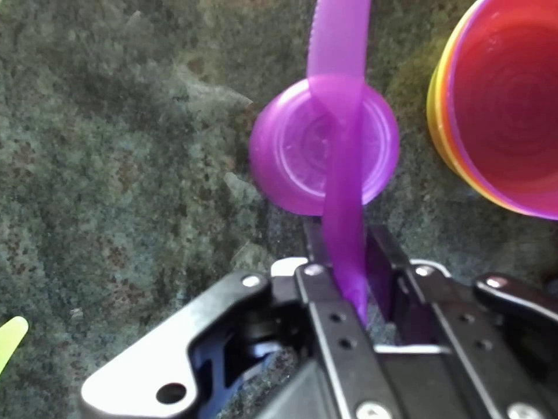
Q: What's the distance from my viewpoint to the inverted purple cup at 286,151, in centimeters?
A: 17.2
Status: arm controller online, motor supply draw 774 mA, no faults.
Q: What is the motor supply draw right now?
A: 774 mA
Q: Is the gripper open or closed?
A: Closed around a knife
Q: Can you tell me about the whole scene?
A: A black and silver gripper reaches in from the bottom, holding a purple plastic knife over an upside-down purple cup. A stack of brightly coloured cups is on the right, and the tip of a yellow-green object shows at the left edge. Everything is on a mottled grey-green surface that looks like stone.
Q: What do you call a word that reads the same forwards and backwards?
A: A palindrome
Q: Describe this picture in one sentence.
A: A gripper holds a purple plastic knife above an upside-down purple cup on a mottled, dark stone-like surface.
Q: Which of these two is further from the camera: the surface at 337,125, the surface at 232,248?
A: surface at 232,248
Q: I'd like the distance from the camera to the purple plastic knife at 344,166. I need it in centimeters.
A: 16.2
